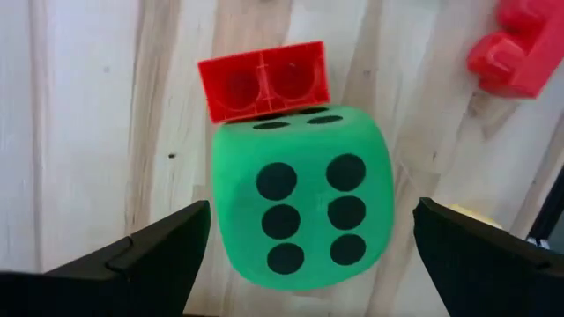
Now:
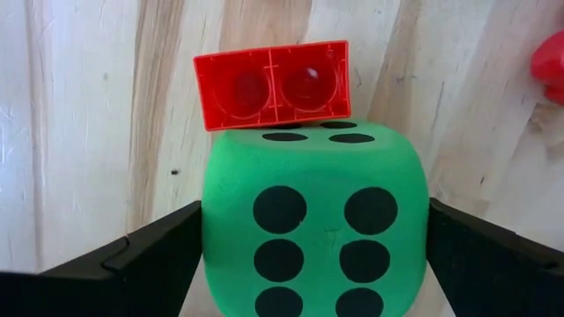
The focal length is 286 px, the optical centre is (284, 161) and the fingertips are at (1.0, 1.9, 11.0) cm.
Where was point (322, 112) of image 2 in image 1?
[306, 99]
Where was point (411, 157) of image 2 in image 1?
[372, 128]
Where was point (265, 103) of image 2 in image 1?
[258, 96]
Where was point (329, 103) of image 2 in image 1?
[311, 92]
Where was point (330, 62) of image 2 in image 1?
[309, 59]
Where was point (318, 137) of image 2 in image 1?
[302, 121]
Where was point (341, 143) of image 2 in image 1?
[319, 123]
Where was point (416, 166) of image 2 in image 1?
[377, 135]
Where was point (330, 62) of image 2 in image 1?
[309, 60]
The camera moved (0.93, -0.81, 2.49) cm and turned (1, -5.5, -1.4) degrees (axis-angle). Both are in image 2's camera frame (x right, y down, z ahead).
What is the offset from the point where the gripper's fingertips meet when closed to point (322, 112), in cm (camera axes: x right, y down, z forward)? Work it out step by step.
Same point in image 1: (306, 99)
Lens distortion: small, but the point shifts too little to triangulate reliably
Depth ≈ 11.7 cm
Right of the camera = (x - centre x) · depth / focal length = (322 - 284) · 11.7 / 286 = 1.6 cm
Down from the camera = (y - centre y) · depth / focal length = (112 - 161) · 11.7 / 286 = -2.0 cm
From the fingertips = (right, down, depth) - fingertips = (1.6, -2.0, 11.7) - (1.0, 1.9, 11.0) = (0.6, -3.9, 0.7) cm
Is that point where the fingertips would close? no
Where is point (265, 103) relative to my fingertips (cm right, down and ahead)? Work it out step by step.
Same point in image 1: (258, 96)
Lens distortion: small
Corrected for the turn = (258, 96) rotated by (-1, 5.5, 1.4) degrees = (287, 101)
Parallax in x = 287 - 265 = 22 px
Pixels from centre = 287 - 284 = 3 px
Depth = (focal length · move right - pixels from centre · move ahead) / parallax = (286 · 0.93 - 3 · 2.49) / 22 = (265.98 - 7.47) / 22 = 258.51 / 22 = 11.8 cm
Right of the camera = (x - centre x) · depth / focal length = (265 - 284) · 11.8 / 286 = -0.8 cm
Down from the camera = (y - centre y) · depth / focal length = (103 - 161) · 11.8 / 286 = -2.4 cm
From the fingertips = (right, down, depth) - fingertips = (-0.8, -2.4, 11.8) - (1.0, 1.9, 11.0) = (-1.8, -4.3, 0.8) cm
Is that point where the fingertips would close? no
